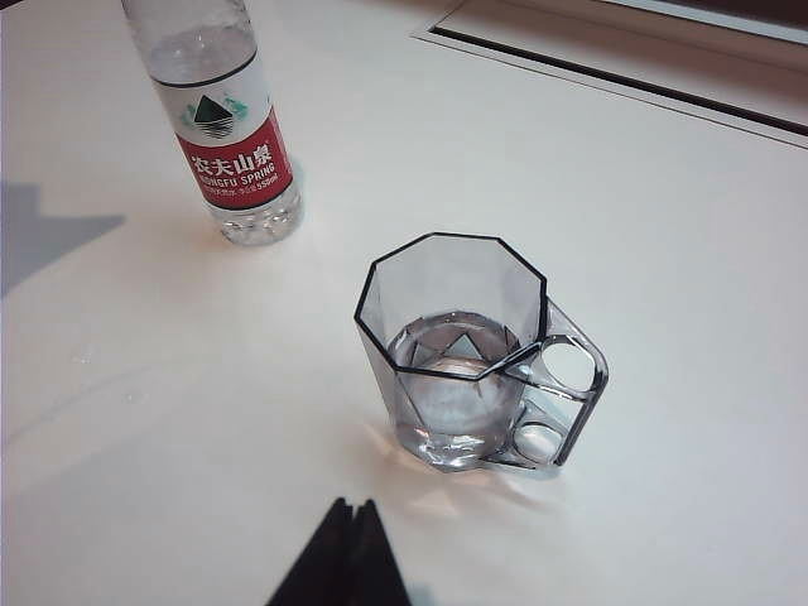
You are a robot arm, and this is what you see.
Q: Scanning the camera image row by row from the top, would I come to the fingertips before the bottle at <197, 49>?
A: No.
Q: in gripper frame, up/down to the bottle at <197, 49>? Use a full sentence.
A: Seen from the wrist camera, the bottle at <197, 49> sits off the gripper axis vertically, at 3.7 cm up.
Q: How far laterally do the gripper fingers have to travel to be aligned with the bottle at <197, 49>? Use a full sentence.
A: The left/right displacement of the bottle at <197, 49> relative to the tool tip is 10.6 cm to the left.
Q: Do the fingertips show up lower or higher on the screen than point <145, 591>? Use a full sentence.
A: The fingertips are higher in the image.
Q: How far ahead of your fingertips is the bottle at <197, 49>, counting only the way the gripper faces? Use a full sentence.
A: Measured along the approach axis, the fingertips are short of the bottle at <197, 49> by 25.7 cm.
